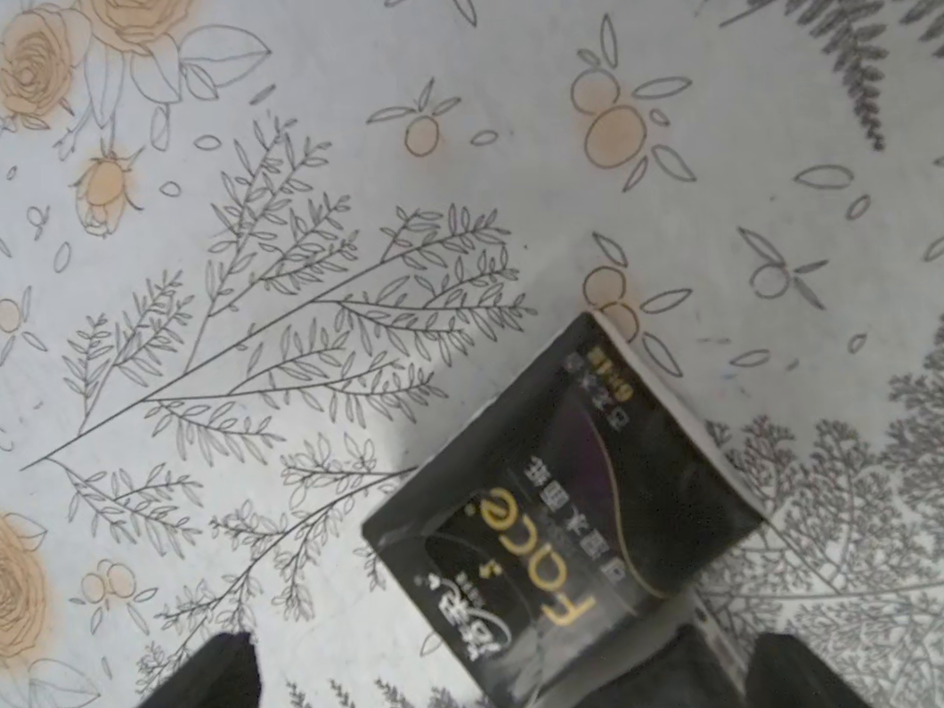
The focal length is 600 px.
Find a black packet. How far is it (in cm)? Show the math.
Location: (573, 508)
Edges: (428, 621), (681, 410)
Span in pixels = sqrt((681 - 428)**2 + (621 - 410)**2) = 329 px
True span ~ 6.2 cm
Distance from the camera = focal length * true span / span in pixels = 600 * 6.2 / 329 = 11.3 cm
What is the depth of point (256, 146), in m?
0.145
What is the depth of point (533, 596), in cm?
11.2
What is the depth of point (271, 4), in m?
0.142
